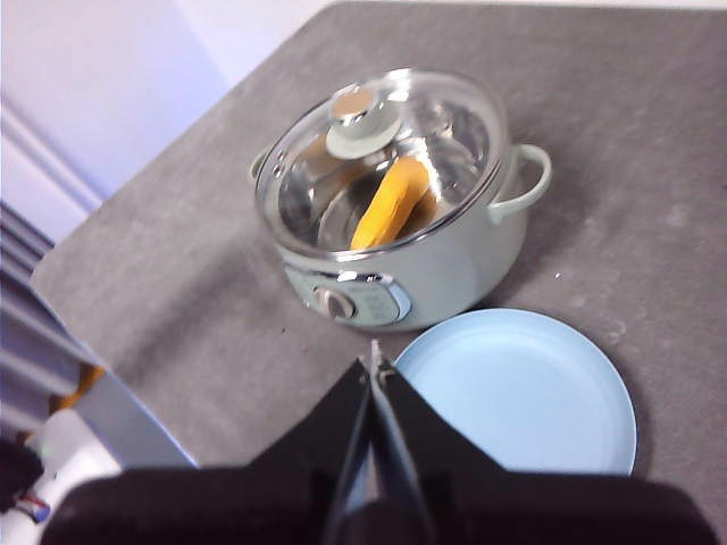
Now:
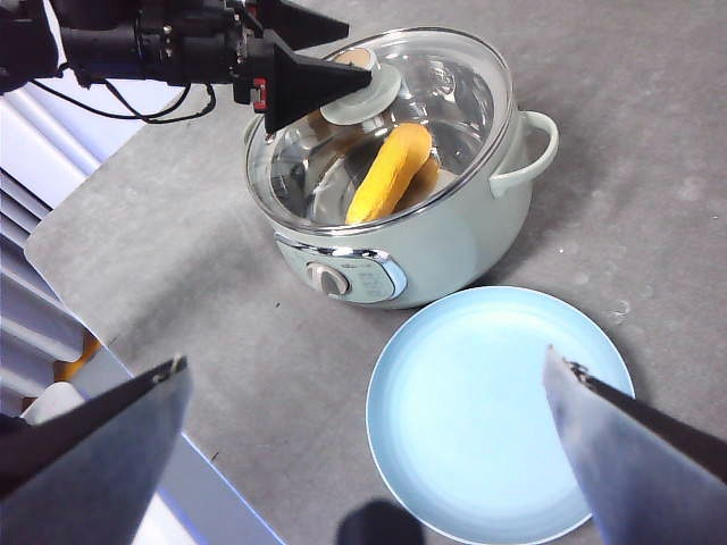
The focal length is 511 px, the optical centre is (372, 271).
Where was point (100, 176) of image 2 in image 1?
[107, 210]
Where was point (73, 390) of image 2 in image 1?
[77, 417]
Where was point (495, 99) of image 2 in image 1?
[491, 135]
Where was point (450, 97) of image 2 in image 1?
[448, 132]
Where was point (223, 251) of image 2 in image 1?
[229, 280]
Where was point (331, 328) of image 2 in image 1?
[336, 353]
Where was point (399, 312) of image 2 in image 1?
[403, 335]
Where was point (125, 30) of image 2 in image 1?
moved
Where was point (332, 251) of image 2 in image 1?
[338, 276]
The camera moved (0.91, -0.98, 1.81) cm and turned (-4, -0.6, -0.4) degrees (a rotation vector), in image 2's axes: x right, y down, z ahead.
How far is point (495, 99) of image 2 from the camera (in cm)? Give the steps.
In image 1: (491, 135)
Lens distortion: small
With the camera's turn undone = (491, 135) rotated by (4, 0.6, 0.4) degrees = (500, 96)
Shift in x = 500 − 495 = 5 px, too small to triangulate
Estimated depth ≈ 40.6 cm
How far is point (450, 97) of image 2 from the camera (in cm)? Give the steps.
In image 1: (448, 132)
Lens distortion: small
With the camera's turn undone = (448, 132) rotated by (4, 0.6, 0.4) degrees = (456, 93)
Shift in x = 456 − 450 = 6 px, too small to triangulate
Estimated depth ≈ 48.5 cm
